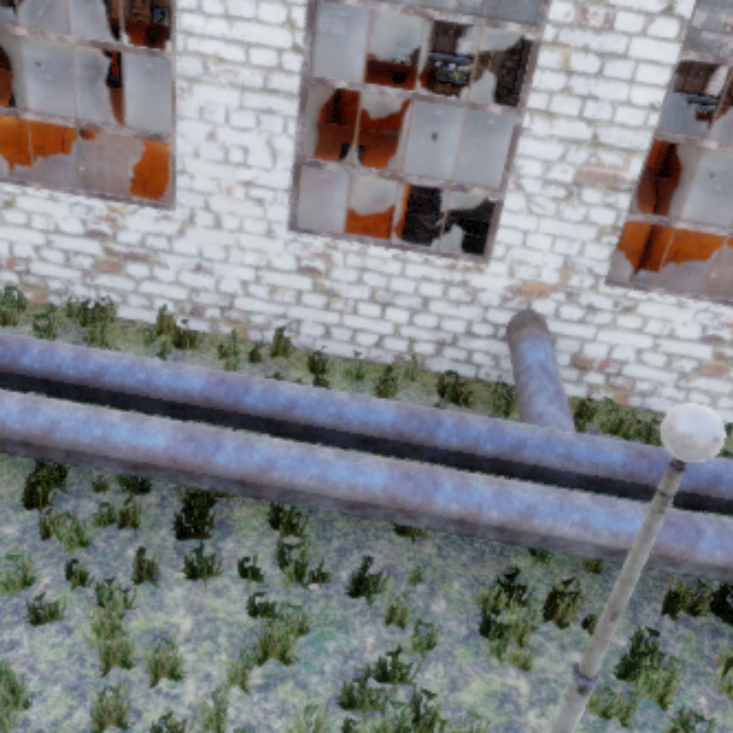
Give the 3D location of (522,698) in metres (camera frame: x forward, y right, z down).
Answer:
(6.08, 1.34, 2.85)

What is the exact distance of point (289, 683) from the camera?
5.91 m

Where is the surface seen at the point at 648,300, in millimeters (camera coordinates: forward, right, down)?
(9837, 3944, -929)

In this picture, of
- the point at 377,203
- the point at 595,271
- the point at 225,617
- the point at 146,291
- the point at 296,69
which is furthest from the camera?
the point at 377,203

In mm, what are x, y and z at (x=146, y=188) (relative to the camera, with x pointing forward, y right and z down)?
(12824, -4020, -3258)

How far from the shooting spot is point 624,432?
9.83 meters

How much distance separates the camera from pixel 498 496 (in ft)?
21.0

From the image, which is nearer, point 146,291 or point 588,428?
point 588,428

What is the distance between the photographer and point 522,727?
19.2ft

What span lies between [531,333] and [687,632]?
4071mm

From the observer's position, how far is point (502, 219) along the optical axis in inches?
374

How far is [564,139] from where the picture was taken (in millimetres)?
8917

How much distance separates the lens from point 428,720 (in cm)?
550

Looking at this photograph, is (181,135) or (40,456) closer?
(40,456)

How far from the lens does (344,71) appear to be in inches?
862

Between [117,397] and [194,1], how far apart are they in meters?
4.99

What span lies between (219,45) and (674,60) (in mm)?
5572

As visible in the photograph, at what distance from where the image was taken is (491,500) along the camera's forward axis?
20.9 ft

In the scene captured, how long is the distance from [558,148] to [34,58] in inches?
550

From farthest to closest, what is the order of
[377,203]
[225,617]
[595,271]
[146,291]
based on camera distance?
[377,203] > [146,291] > [595,271] > [225,617]

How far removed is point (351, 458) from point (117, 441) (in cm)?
213

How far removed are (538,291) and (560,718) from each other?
20.4 ft

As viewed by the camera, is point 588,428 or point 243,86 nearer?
point 243,86
